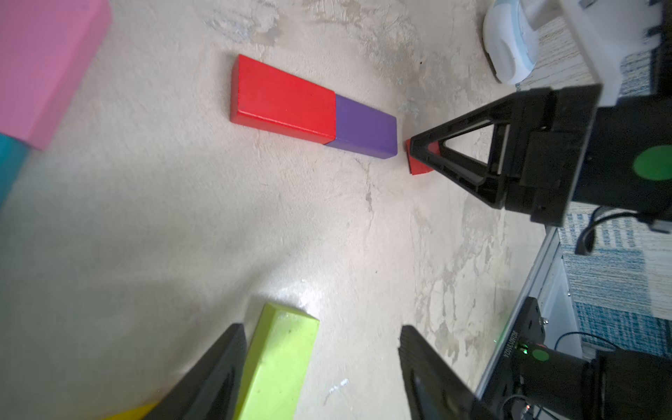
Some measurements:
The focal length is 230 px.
the purple block near <365, 127> grip opening (m):
0.032
camera range to the lime green block near <285, 333> (m):
0.119
est. distance the lime green block near <285, 333> to the red block near <281, 104> (m):
0.111
